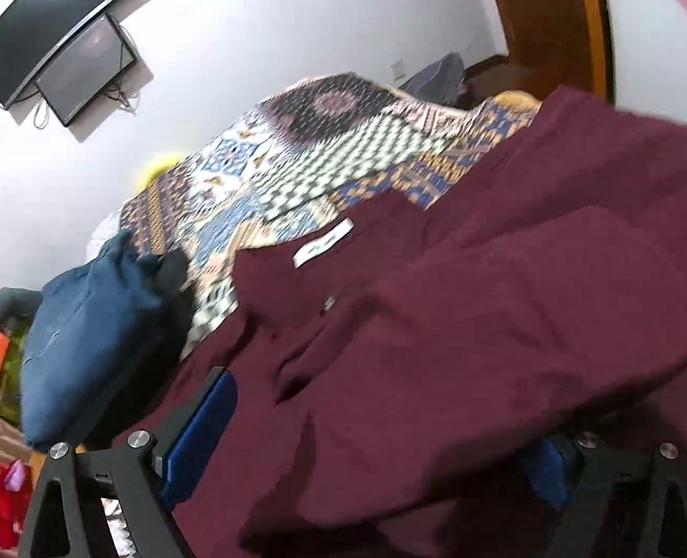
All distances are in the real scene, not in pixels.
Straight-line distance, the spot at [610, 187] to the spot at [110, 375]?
Roughly 41.1 centimeters

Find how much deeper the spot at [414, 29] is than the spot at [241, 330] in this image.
Roughly 106.6 centimeters

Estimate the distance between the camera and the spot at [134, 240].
Roughly 51.1 centimeters

